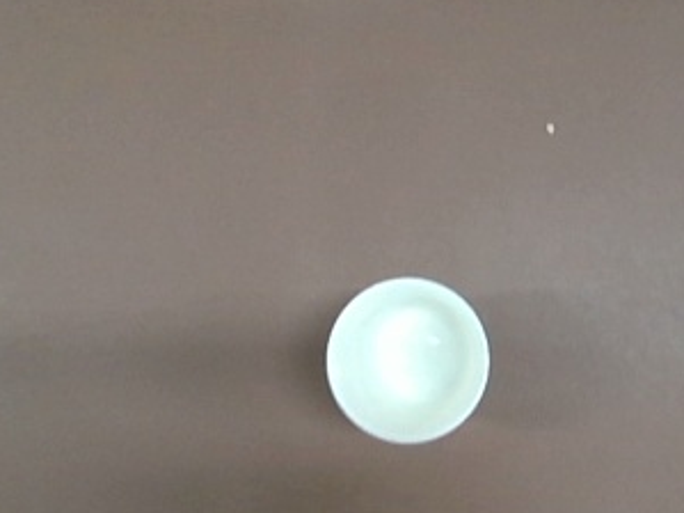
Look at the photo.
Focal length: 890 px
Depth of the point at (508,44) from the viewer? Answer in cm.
49.5 centimetres.
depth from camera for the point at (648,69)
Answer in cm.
48.1 centimetres.
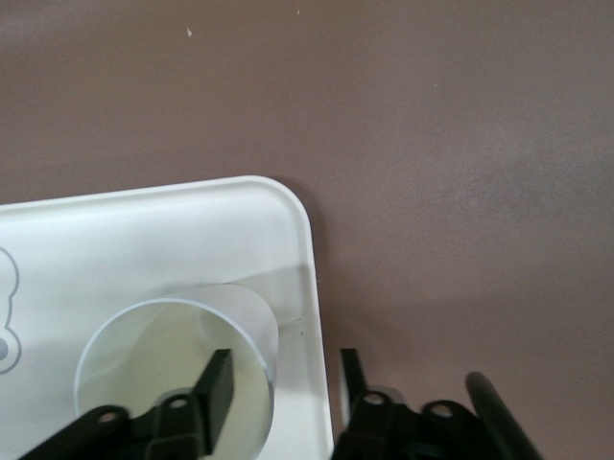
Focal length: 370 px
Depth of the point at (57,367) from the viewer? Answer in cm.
22.8 centimetres.
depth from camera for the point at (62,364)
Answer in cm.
22.8 centimetres.
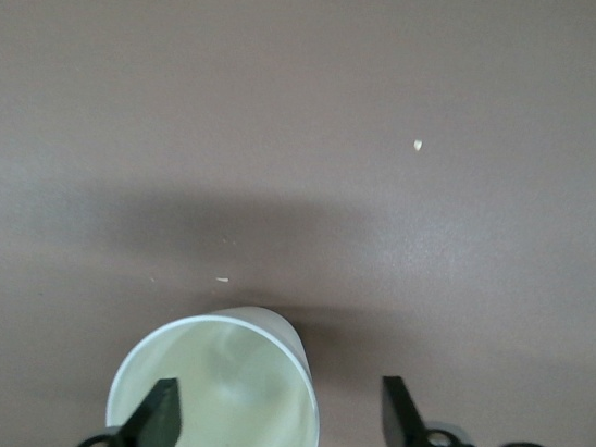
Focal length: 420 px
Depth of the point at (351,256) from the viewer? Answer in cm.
22.2 centimetres.
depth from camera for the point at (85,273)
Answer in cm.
23.3 centimetres.
